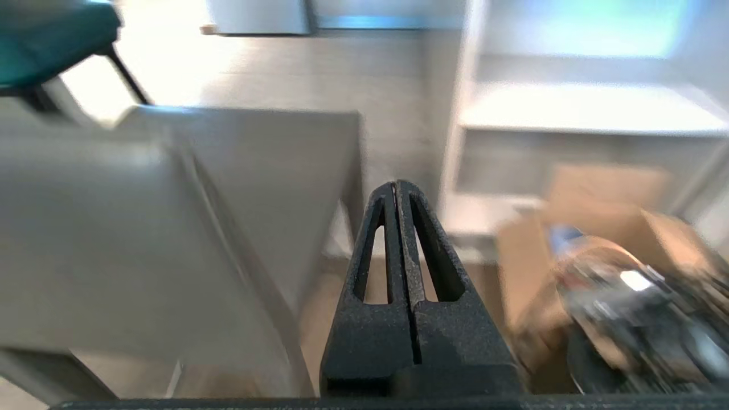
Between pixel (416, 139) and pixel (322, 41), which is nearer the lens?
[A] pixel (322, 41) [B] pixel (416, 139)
B
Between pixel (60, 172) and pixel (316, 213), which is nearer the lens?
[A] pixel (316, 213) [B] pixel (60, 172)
B
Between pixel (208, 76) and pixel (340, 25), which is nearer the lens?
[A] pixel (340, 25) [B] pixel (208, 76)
B
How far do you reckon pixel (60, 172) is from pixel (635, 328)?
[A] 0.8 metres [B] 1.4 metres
A
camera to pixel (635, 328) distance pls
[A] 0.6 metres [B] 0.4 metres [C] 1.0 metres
A
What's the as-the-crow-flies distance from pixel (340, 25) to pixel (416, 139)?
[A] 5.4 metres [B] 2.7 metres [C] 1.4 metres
C
